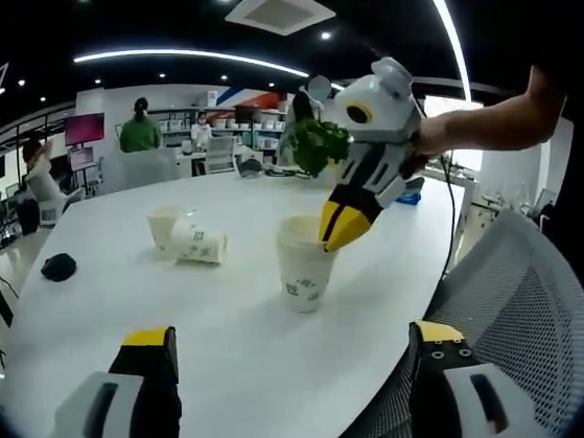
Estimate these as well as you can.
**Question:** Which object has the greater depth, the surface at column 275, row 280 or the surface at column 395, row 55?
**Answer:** surface at column 395, row 55

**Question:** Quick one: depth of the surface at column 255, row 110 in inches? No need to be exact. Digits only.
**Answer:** 156

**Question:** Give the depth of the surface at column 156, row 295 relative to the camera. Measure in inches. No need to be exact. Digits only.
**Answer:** 10

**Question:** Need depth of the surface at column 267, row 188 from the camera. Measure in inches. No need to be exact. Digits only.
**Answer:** 35

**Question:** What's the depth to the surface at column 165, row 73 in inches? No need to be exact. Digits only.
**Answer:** 142

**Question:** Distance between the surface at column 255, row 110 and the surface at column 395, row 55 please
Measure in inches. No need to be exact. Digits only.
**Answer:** 123

